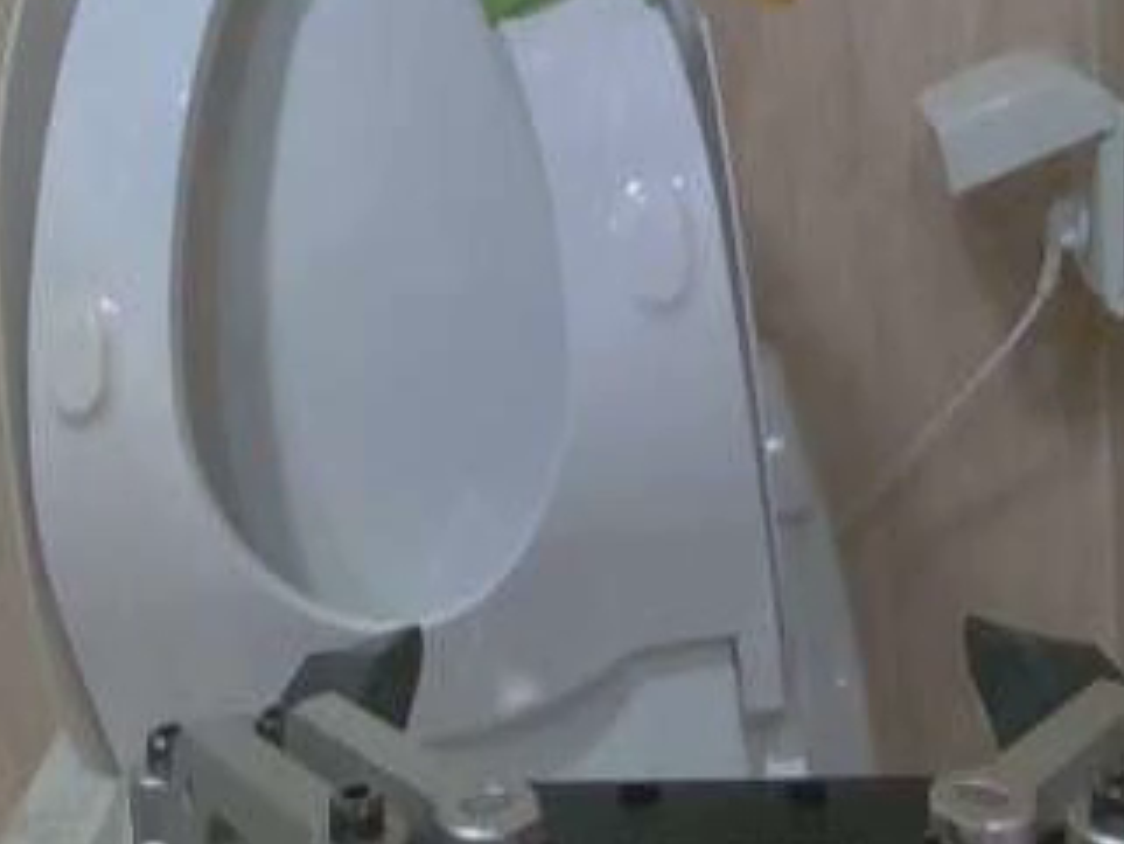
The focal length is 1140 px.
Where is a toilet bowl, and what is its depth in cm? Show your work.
Location: (376, 327)
Endpoints: (1, 305), (723, 150)
Size in the image = sqrt((723 - 1)^2 + (305 - 150)^2) = 738 px
Actual size: about 37.1 cm
Depth = focal length * actual size / size in the image = 1140 * 37.1 / 738 = 57.3 cm
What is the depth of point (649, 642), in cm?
58.8
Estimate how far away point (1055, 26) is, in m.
0.874
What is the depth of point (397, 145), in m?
0.618
